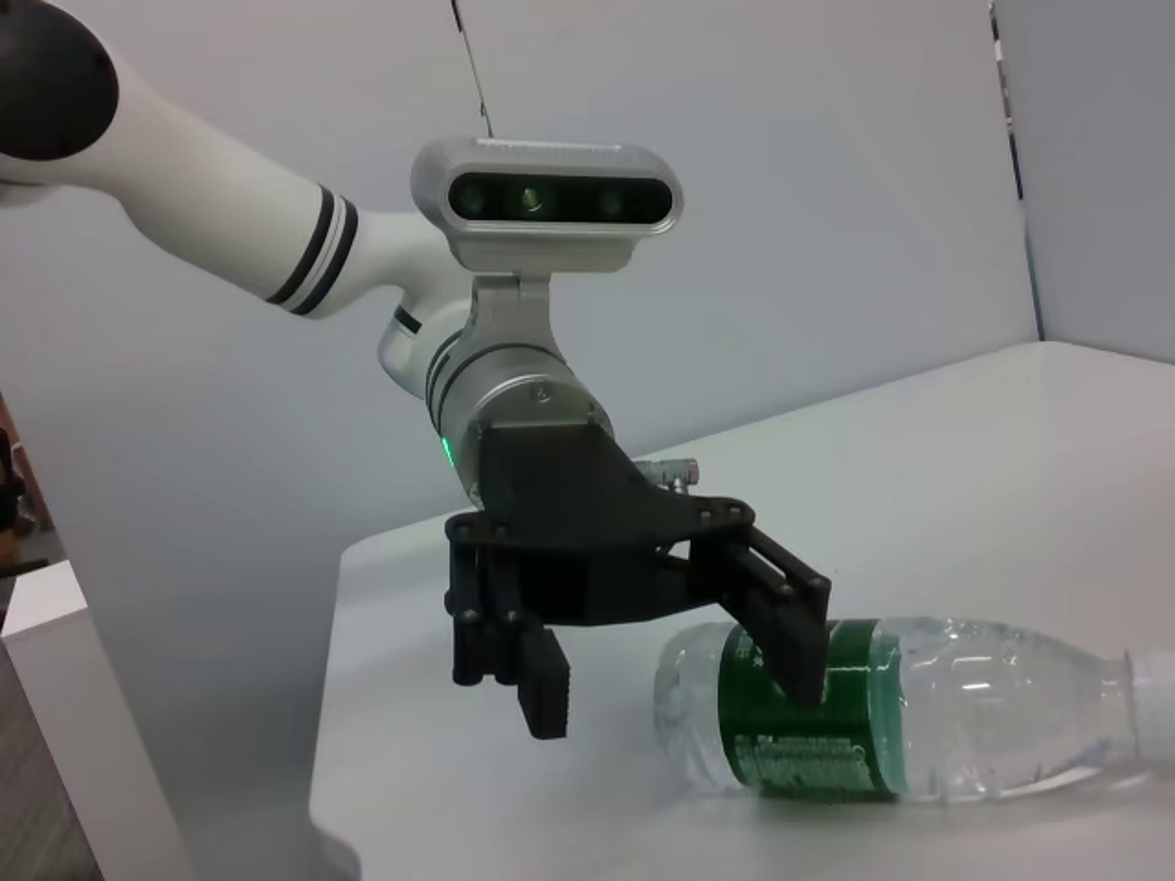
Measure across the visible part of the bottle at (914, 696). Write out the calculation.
Physical size ≈ 5.9 cm
Opposite edges: (914, 619), (914, 799)
Size in pixels = 799 - 619 = 180 px
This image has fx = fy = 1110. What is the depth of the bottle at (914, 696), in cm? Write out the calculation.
Distance from the camera = focal length · physical size / size in pixels = 1110 · 5.9 / 180 = 36.4 cm
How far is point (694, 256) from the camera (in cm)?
87.0
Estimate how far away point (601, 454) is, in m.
0.366
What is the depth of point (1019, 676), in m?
0.360
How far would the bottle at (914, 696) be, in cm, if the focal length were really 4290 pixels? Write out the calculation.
Distance from the camera = focal length · physical size / size in pixels = 4290 · 5.9 / 180 = 140.6 cm
